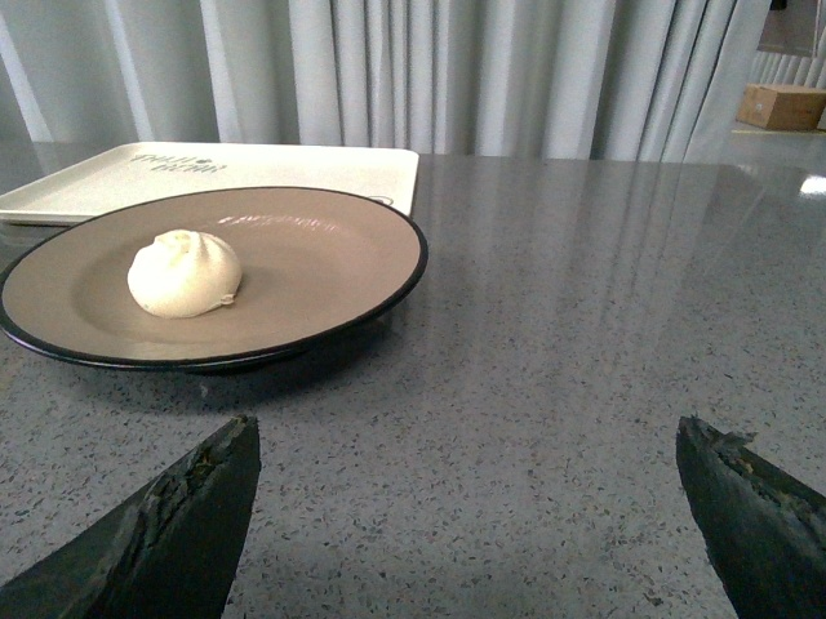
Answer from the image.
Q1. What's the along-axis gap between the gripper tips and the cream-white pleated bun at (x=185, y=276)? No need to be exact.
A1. 16cm

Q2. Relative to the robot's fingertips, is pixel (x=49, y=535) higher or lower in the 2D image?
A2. lower

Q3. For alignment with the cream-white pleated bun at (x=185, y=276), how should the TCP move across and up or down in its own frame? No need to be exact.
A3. 13cm left / 4cm down

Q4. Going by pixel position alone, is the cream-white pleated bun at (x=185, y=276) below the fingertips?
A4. no

